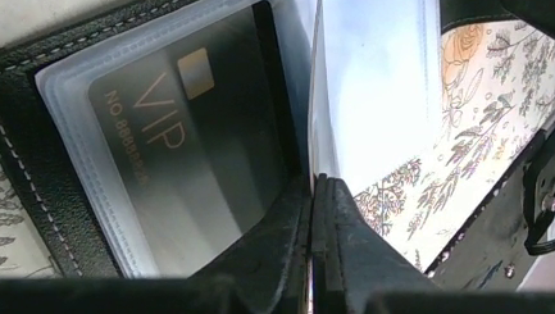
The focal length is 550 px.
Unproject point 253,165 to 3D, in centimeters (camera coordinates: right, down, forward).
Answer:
(-0.7, 0.2, 16.6)

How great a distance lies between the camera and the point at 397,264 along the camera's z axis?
0.085m

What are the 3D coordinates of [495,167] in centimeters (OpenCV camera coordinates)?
(12.8, 0.6, 31.6)

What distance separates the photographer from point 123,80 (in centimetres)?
12.8

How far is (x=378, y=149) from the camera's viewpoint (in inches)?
7.94

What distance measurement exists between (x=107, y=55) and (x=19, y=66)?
18 millimetres

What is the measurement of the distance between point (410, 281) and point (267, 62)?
0.092 metres

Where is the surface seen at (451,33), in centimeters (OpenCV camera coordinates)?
(7.7, -5.4, 23.4)

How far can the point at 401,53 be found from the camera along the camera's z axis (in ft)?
0.628

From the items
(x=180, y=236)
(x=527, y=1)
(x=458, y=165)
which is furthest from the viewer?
(x=458, y=165)

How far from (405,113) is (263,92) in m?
0.069

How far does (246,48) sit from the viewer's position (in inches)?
5.89

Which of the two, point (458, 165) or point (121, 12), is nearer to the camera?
point (121, 12)

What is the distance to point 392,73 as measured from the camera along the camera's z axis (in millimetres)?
192

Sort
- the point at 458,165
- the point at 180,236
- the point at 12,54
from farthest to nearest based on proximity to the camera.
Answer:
the point at 458,165
the point at 180,236
the point at 12,54

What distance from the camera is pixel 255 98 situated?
15.7 centimetres

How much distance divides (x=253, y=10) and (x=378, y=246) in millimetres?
80

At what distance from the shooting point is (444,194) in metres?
0.278

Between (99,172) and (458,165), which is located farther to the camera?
(458,165)

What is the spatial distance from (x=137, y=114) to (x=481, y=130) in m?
0.209

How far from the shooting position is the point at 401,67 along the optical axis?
19.4cm

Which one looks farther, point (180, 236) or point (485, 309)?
point (180, 236)

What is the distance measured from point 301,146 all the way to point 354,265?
0.313ft
